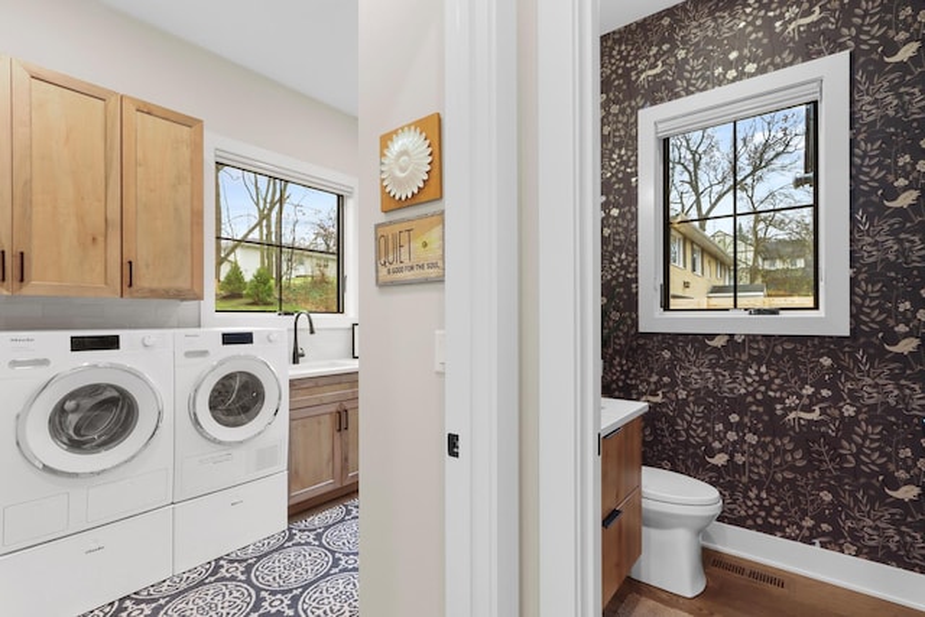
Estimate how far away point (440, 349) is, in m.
1.113
